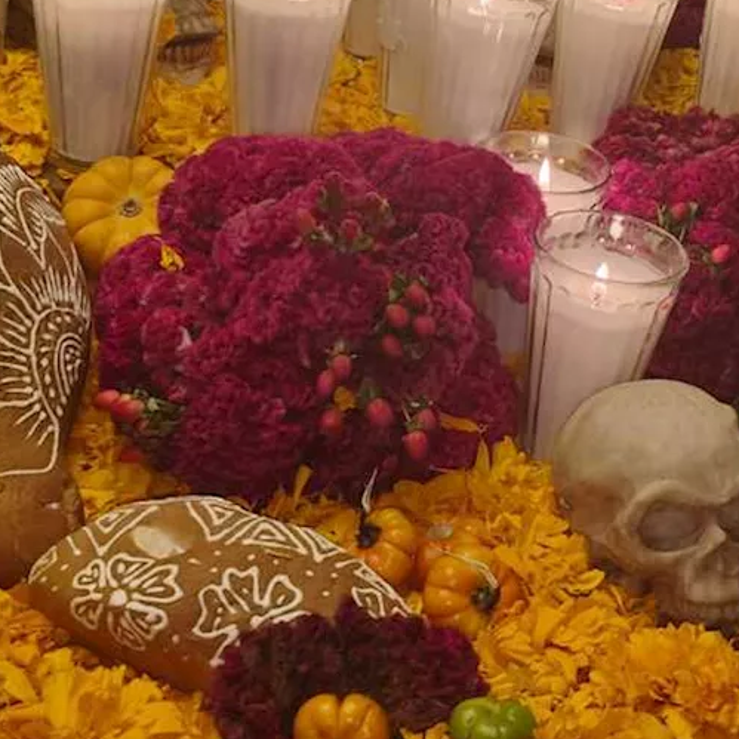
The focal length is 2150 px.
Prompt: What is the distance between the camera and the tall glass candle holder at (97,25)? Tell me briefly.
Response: 1.36 m.

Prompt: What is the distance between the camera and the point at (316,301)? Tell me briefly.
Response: 1.17 m.

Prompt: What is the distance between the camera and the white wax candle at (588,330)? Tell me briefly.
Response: 1.24 m.

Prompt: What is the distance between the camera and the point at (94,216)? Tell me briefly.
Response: 1.34 m.

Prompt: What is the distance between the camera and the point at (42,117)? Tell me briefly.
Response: 1.44 m.

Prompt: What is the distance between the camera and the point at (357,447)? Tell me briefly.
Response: 1.19 m.

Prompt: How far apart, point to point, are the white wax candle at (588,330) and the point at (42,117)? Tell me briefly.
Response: Around 0.43 m, point to point.

